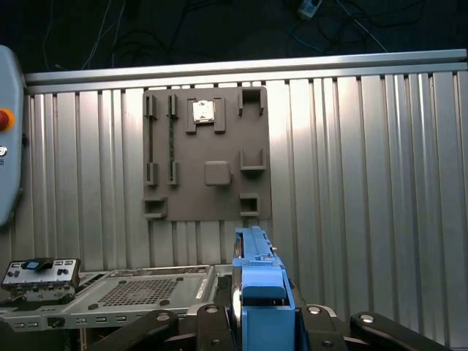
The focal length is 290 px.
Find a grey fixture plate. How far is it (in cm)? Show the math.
Pixel: (205, 153)
Endpoints: (204, 89), (208, 220)
Apparent size = sqrt((208 - 204)^2 + (220 - 89)^2) = 131 px
Real size ≈ 21.7 cm
Depth = focal length * real size / apparent size = 290 * 21.7 / 131 = 48.0 cm
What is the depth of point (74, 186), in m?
0.489
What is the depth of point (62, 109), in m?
0.493
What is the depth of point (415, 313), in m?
0.466
